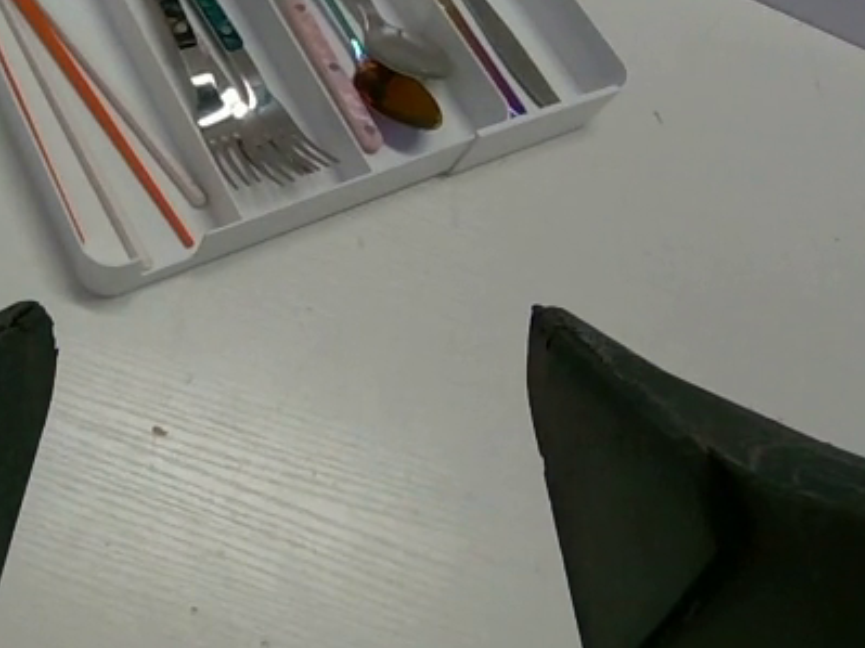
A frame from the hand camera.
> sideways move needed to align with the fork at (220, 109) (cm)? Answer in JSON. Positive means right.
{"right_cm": -5.1}
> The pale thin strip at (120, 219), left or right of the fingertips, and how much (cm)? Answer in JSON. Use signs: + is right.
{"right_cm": -9.7}
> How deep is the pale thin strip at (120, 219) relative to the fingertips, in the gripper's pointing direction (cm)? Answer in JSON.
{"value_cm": 19.6}
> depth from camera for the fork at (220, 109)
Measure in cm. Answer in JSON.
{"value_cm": 47.9}
